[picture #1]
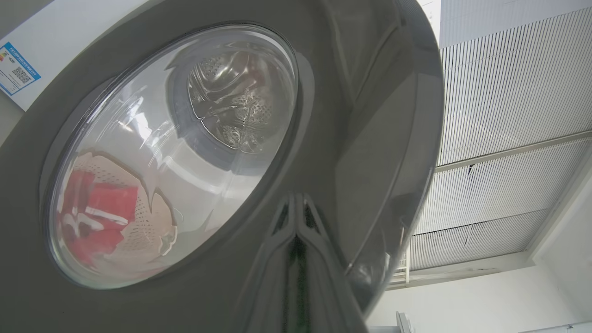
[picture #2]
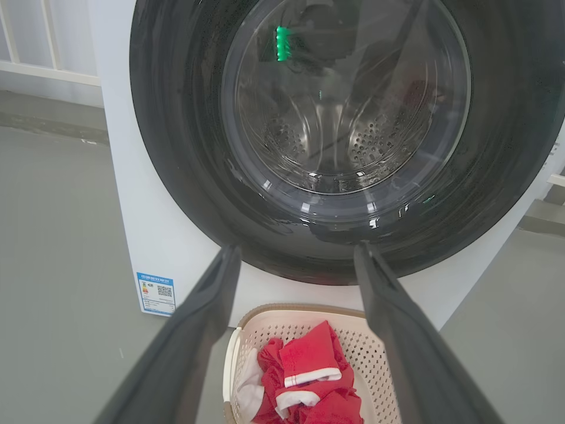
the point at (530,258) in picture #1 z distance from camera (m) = 2.3
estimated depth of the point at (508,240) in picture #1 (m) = 2.3
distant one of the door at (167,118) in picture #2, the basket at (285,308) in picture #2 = basket
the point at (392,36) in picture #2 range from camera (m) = 0.3
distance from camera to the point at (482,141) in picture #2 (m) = 0.3
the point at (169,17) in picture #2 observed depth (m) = 0.3
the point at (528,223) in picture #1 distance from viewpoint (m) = 2.1
